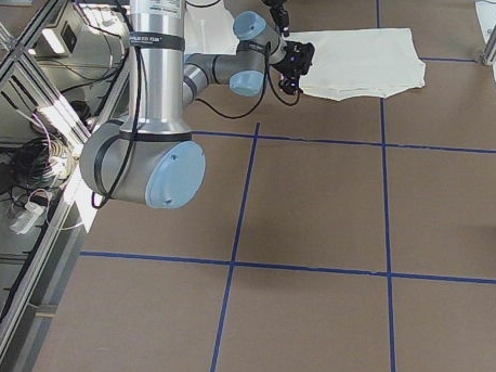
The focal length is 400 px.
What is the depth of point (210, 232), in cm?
106.5
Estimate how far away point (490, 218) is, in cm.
109.1
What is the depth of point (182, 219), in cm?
109.0
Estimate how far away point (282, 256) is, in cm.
103.0
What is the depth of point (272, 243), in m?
1.049
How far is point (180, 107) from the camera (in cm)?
67.4
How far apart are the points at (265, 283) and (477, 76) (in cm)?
100.0
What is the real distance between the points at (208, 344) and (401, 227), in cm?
55.8
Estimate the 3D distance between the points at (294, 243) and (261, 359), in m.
0.280
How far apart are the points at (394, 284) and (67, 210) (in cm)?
164.3
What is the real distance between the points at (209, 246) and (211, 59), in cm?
47.8
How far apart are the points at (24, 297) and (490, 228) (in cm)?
182.9
